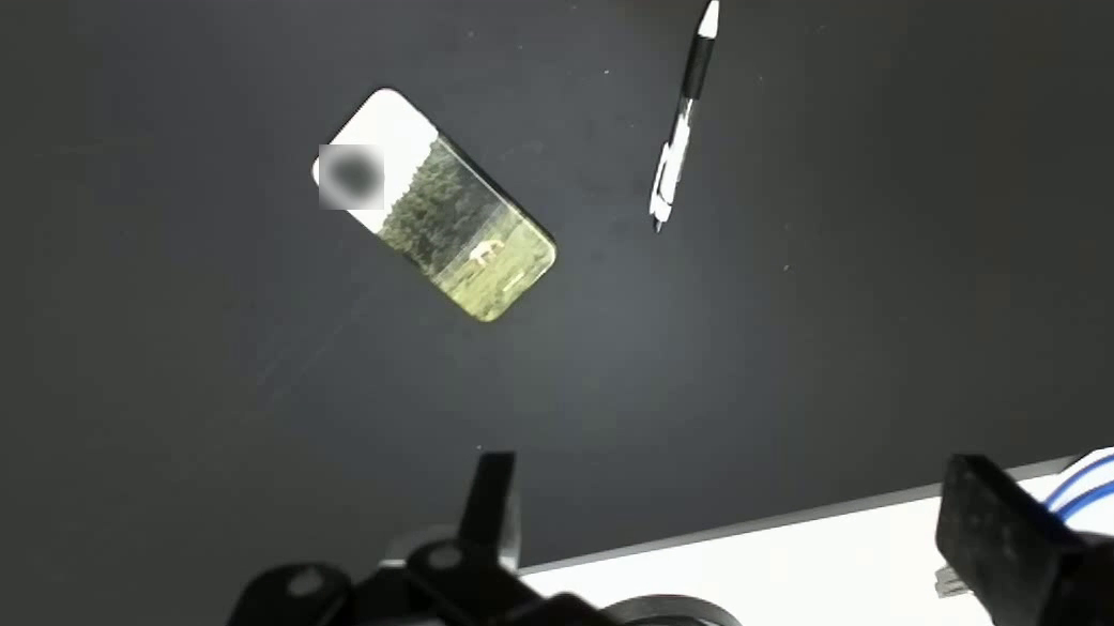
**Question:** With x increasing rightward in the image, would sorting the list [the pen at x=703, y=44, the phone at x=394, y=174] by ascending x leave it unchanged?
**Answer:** no

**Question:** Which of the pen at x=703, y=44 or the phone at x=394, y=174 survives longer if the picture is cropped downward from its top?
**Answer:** the phone

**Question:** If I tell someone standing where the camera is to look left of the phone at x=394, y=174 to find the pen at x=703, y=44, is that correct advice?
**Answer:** no

